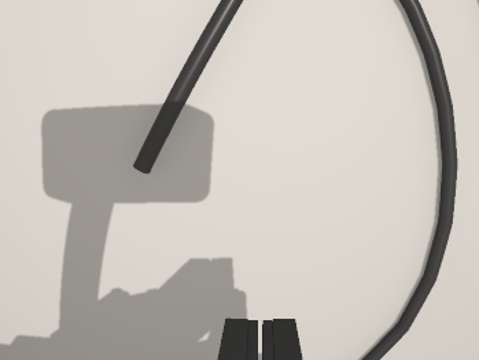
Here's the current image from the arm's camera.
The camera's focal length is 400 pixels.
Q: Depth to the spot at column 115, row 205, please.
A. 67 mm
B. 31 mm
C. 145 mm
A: C
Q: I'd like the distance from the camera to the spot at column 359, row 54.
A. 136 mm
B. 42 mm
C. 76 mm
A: A
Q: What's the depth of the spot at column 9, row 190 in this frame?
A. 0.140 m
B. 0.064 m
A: A
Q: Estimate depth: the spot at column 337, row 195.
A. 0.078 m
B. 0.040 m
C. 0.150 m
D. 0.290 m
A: C
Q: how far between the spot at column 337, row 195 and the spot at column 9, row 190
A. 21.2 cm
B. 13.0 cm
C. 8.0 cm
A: B
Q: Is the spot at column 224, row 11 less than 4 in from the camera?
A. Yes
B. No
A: B
